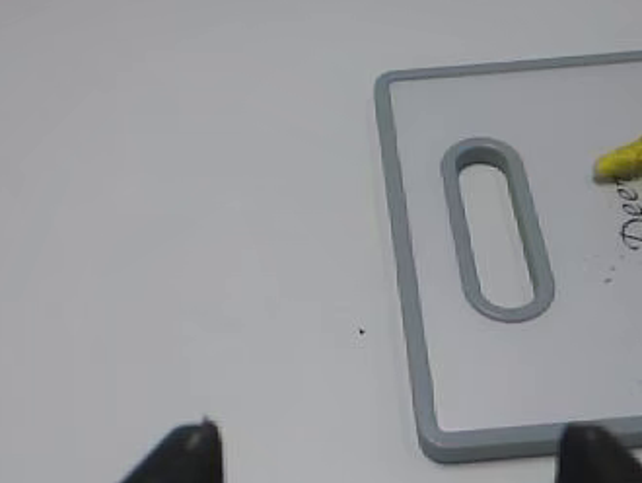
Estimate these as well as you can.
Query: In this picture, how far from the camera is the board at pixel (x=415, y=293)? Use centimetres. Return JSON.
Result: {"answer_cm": 41.9}
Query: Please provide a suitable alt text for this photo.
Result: A white board with a grey border and an oval cut-out lies on a pale surface, with the tip of a yellow object at the right edge.
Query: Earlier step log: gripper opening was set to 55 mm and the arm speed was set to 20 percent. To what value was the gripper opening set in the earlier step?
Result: The gripper opening was set to 55 mm.
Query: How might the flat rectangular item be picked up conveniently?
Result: It may be gripped through the elongated opening near its left side, with a finger or jaw passed through the gap.
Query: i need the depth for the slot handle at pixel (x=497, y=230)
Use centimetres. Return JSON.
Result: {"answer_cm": 43.9}
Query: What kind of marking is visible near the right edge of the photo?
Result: There is dark, cursive-style lettering, partly cut off by the edge of the photo.
